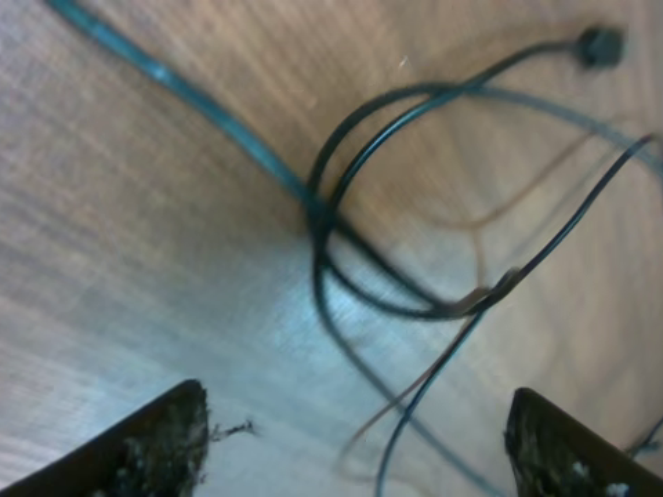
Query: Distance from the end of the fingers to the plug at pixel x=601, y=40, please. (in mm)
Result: 172mm
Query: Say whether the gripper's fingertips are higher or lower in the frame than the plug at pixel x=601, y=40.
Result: lower
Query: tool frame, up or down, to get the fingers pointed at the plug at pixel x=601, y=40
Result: up
